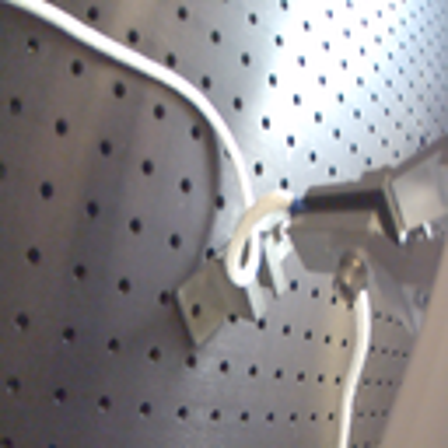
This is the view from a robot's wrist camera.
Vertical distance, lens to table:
0.18m
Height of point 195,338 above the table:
0.00m
